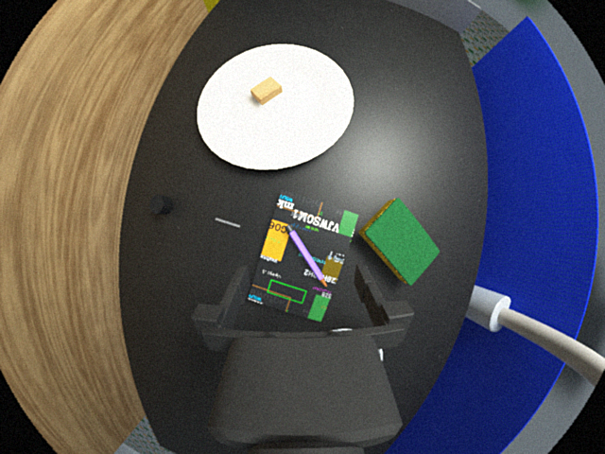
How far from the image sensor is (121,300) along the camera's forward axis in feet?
1.02

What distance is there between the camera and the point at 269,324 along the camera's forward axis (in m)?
0.31

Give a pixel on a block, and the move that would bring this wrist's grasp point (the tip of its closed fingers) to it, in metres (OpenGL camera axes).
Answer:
(267, 90), offset (-0.057, 0.266, -0.108)

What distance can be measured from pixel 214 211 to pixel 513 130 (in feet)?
2.49

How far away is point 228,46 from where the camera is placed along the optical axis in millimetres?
309

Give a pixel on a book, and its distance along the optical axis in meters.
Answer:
[288,266], 0.298 meters

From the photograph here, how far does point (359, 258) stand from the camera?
0.31m

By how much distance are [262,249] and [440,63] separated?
576 mm

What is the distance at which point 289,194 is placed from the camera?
297 mm

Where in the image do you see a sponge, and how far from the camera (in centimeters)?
[400,240], 27.4 centimeters

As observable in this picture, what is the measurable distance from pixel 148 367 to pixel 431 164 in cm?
73.9

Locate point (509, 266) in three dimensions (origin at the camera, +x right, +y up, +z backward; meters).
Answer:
(0.510, -0.097, -0.324)

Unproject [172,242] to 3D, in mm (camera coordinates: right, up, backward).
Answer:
(-225, -27, -311)

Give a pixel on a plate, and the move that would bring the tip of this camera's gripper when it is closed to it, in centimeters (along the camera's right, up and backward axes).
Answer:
(281,119), offset (-3.4, 21.7, -12.8)

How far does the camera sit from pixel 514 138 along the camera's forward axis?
312mm

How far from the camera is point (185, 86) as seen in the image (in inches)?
12.18

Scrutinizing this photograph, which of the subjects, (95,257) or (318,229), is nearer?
(318,229)

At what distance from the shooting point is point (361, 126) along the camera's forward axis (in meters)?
0.31

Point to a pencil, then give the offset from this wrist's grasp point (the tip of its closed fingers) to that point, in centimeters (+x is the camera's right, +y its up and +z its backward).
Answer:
(305, 254), offset (0.5, 0.4, -11.1)

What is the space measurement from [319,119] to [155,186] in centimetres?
31.3

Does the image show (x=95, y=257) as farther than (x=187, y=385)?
Yes

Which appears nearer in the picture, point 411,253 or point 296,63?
point 411,253

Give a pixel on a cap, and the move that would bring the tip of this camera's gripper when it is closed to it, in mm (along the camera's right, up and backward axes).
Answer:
[161, 204], offset (-228, 78, -103)
